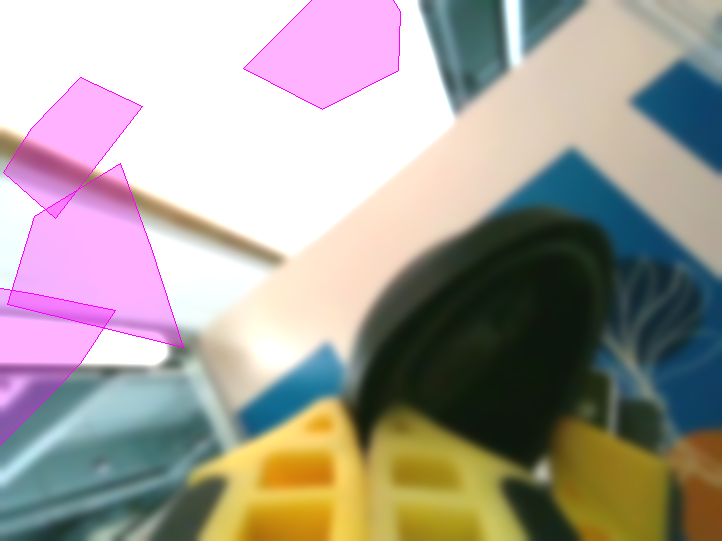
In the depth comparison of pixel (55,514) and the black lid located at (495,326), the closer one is the black lid located at (495,326).
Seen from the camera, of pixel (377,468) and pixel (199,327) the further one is pixel (199,327).
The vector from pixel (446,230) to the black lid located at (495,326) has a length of 26.3 inches.
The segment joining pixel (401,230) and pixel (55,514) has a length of 207.0 inches.
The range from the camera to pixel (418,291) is 3.3 inches.
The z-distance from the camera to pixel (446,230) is 30.3 inches.
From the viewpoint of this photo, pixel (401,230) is 31.5 inches away.
